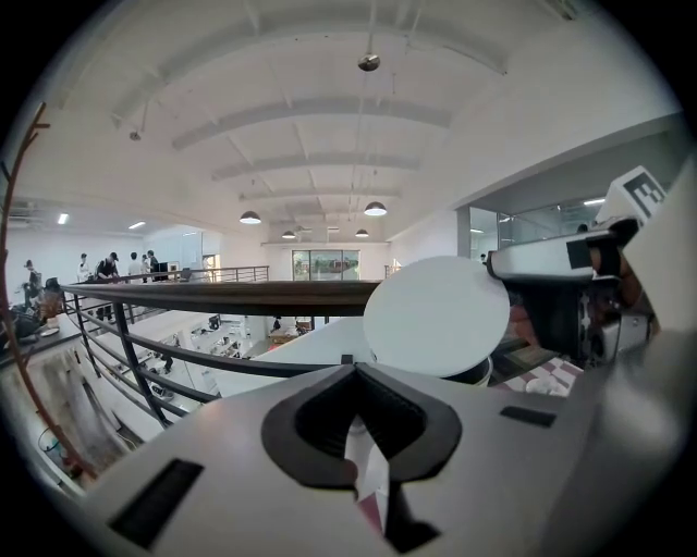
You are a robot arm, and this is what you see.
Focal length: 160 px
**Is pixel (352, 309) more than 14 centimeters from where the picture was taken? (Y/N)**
Y

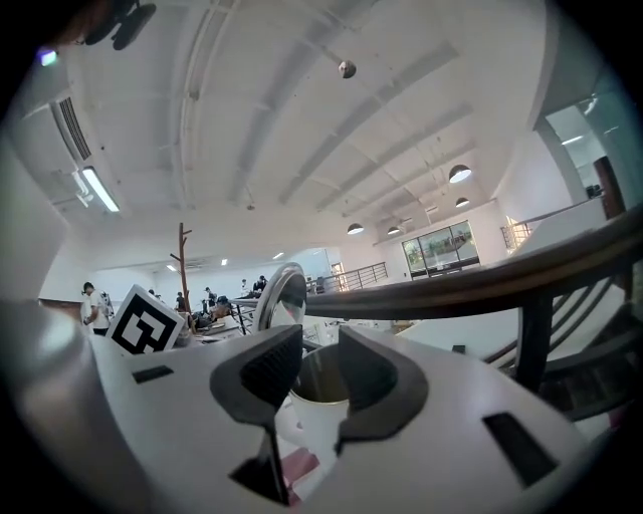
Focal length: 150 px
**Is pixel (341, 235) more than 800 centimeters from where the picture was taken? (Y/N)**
N

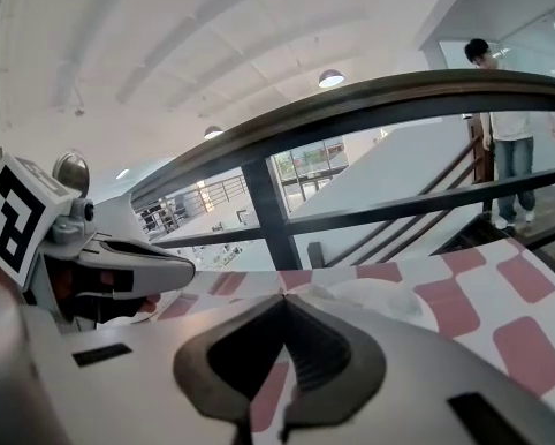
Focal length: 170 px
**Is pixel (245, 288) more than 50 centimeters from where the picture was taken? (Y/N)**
N

